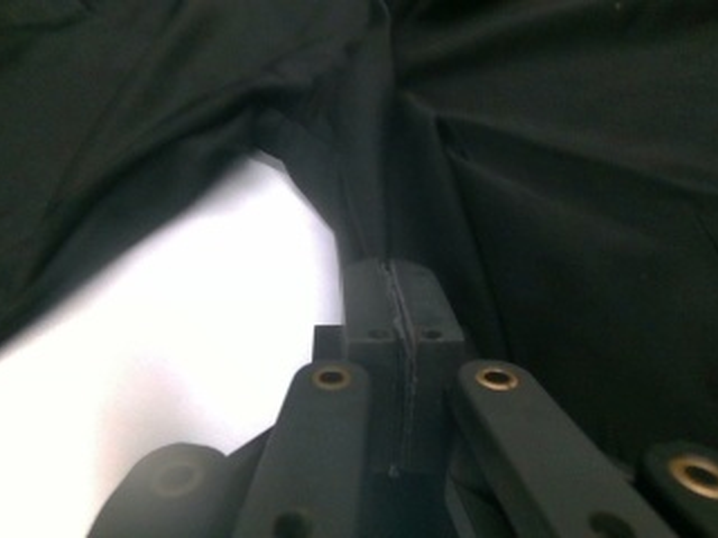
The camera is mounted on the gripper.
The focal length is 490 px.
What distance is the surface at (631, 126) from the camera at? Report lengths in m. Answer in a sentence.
Judging by eye, the surface at (631, 126) is 0.172 m from the camera.
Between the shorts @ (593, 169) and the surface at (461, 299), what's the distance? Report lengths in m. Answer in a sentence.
Taking depth into account, the shorts @ (593, 169) and the surface at (461, 299) are 0.070 m apart.
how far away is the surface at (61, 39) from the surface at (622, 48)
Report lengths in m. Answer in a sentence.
Taking depth into account, the surface at (622, 48) and the surface at (61, 39) are 0.248 m apart.
